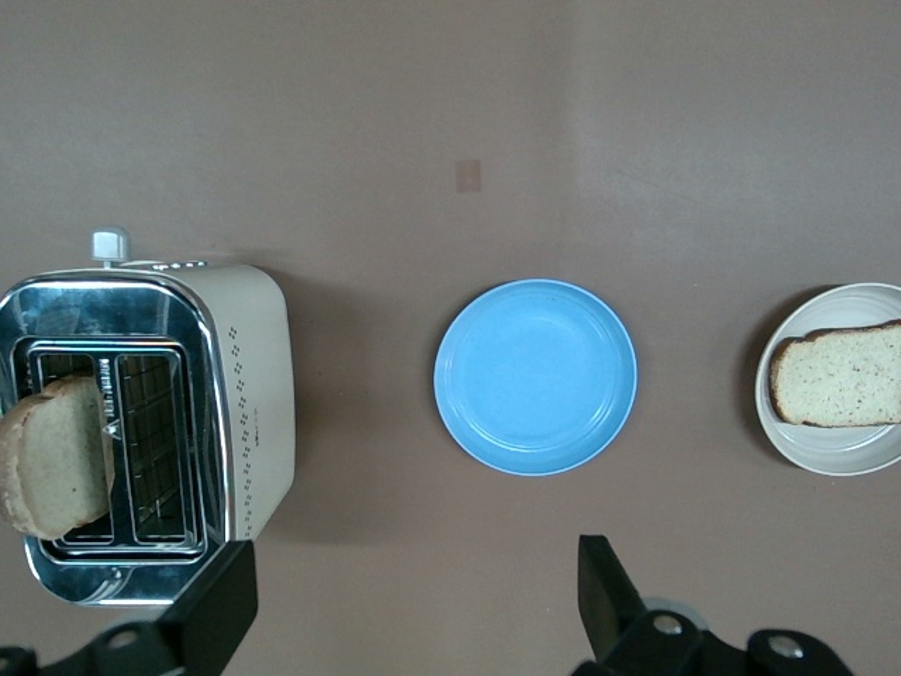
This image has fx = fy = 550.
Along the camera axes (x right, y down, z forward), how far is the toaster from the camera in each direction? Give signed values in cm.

(-18.1, 0.0, 36.2)

